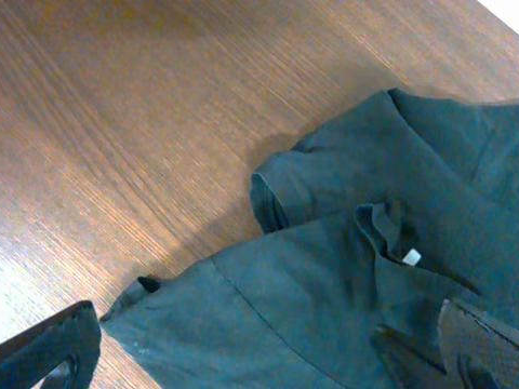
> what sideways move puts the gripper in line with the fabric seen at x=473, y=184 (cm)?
Right by 19.5 cm.
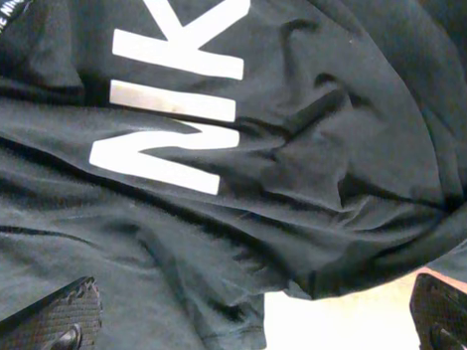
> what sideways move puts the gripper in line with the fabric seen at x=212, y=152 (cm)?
Left by 3.3 cm.
